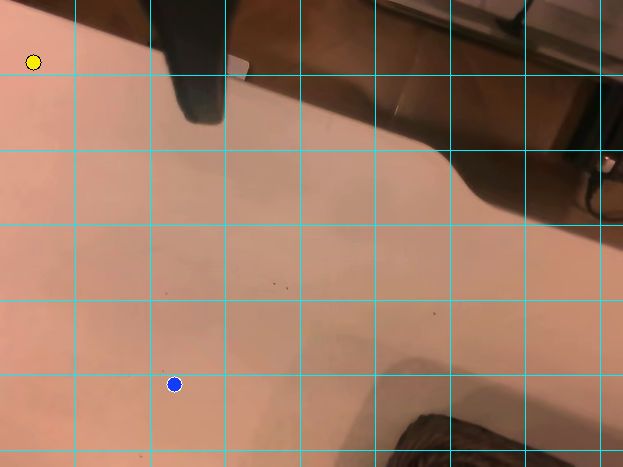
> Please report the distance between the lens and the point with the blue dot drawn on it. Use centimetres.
The point with the blue dot drawn on it sits about 44.5 cm away.
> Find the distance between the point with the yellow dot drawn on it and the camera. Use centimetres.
Maybe 39.2 cm.
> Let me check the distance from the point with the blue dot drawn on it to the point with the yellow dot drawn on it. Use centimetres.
About 24.5 cm.
